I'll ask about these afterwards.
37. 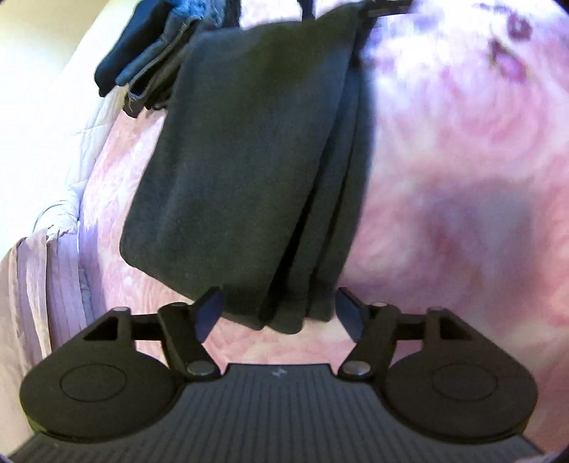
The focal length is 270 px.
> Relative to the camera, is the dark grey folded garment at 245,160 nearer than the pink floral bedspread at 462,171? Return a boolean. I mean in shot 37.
false
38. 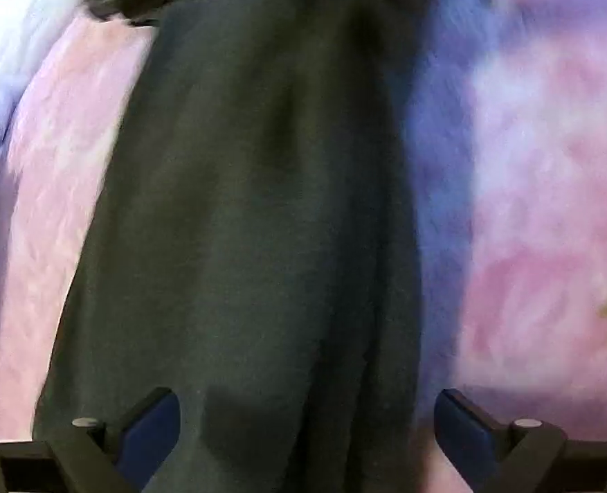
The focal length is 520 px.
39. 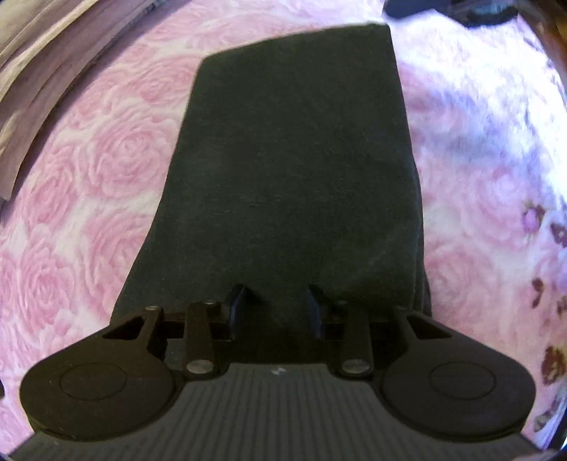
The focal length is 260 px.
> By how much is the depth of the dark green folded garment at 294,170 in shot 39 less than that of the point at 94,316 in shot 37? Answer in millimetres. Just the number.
267
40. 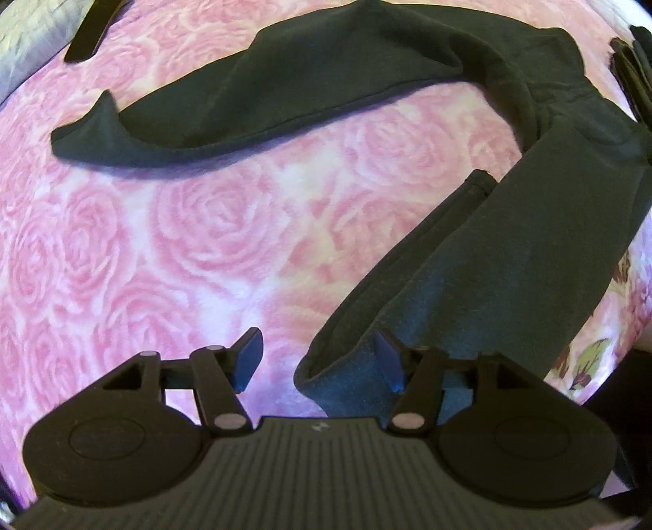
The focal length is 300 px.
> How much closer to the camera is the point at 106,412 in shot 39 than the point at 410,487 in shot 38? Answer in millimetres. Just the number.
105
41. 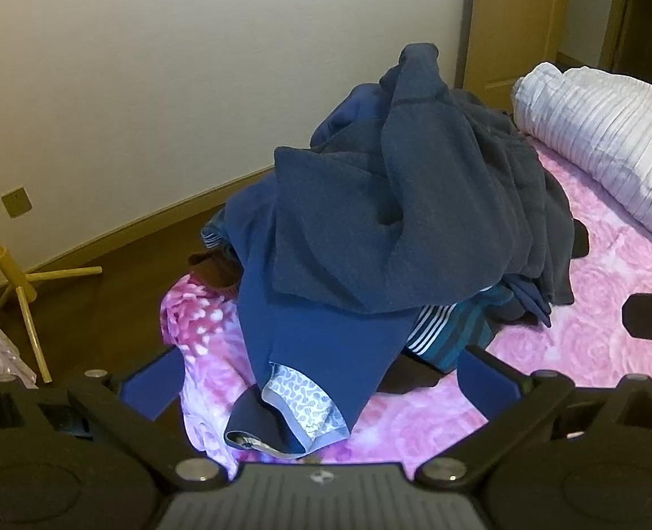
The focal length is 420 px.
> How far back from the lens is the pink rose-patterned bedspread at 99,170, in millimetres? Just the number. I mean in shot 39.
235
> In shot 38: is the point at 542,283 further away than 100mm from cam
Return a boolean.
true
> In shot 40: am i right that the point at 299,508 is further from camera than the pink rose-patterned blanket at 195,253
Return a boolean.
false
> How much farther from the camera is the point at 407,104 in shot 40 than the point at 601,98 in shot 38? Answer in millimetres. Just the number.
112
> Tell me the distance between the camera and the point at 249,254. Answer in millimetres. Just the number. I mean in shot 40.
229
